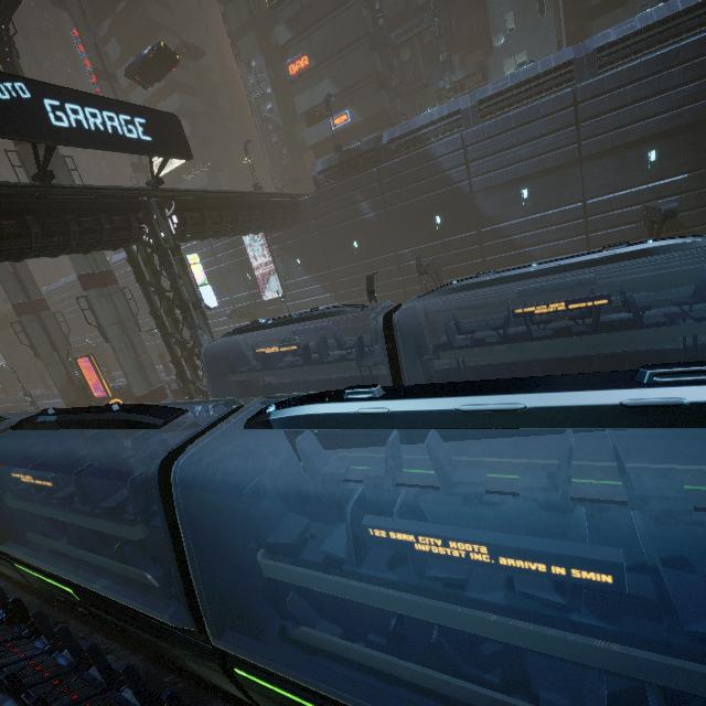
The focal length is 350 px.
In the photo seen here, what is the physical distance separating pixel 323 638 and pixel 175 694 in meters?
3.21

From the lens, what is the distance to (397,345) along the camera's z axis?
32.6 ft

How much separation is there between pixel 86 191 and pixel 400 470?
57.7 feet

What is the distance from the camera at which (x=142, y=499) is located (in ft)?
19.9

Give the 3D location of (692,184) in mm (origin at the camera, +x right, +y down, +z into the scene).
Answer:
(17747, -8802, 18469)

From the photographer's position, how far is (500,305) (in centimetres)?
2486

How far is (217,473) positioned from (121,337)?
24692 mm

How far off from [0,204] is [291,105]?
34.7 m

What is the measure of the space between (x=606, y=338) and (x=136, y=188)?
18.8 meters

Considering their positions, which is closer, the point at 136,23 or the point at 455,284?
the point at 455,284

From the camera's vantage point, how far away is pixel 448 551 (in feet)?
9.33

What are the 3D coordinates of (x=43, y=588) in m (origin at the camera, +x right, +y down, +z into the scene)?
(-7.98, 6.07, 9.10)

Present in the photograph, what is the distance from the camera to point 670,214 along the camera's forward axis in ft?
54.4

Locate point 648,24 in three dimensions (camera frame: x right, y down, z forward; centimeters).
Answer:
(1464, -1628, 1752)

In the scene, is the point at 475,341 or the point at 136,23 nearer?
the point at 475,341

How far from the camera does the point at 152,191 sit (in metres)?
17.1

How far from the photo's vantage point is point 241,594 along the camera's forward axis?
5406 millimetres

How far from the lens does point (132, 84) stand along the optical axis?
1810 inches

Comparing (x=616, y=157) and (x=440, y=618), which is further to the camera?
(x=616, y=157)

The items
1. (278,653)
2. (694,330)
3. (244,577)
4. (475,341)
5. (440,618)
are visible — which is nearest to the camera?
(440,618)

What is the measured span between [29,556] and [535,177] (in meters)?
27.5

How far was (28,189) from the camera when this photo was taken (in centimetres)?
1311

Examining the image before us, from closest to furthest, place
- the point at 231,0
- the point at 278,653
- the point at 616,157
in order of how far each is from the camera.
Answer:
1. the point at 278,653
2. the point at 616,157
3. the point at 231,0
